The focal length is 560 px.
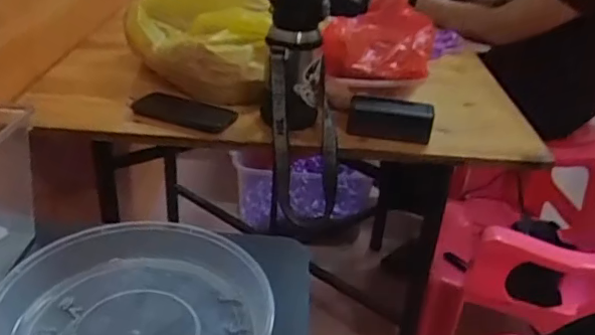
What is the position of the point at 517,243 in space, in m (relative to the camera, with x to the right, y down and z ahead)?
(0.430, 0.150, 1.117)

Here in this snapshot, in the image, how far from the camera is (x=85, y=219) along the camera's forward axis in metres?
1.224

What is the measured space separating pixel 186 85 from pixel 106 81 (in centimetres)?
21.5

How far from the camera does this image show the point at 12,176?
0.598 metres

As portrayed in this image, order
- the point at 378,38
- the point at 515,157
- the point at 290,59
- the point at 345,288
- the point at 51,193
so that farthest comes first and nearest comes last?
the point at 345,288
the point at 51,193
the point at 378,38
the point at 515,157
the point at 290,59

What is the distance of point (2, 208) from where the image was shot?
1.984 ft

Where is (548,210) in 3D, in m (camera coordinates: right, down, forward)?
(0.922, 0.159, 2.104)

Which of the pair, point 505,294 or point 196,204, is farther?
point 196,204

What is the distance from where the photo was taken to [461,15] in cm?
147.3

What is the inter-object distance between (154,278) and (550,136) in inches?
57.49

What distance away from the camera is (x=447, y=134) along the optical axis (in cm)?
94.5

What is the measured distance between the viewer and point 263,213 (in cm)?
196.9

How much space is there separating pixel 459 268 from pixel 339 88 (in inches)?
22.49

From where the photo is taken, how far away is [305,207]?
1.973 meters

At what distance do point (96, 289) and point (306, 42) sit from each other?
484 mm

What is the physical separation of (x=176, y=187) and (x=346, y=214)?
62.7 cm

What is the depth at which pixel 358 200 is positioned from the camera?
2.033 meters

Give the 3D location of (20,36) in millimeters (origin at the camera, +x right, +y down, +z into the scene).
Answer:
(-528, -249, 1053)

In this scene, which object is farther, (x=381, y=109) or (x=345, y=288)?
(x=345, y=288)

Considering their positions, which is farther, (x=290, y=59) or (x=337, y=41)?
(x=337, y=41)

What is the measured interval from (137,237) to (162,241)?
26 mm

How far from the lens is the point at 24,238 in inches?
23.30

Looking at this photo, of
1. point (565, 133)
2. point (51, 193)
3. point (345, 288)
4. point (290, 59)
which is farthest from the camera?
point (565, 133)
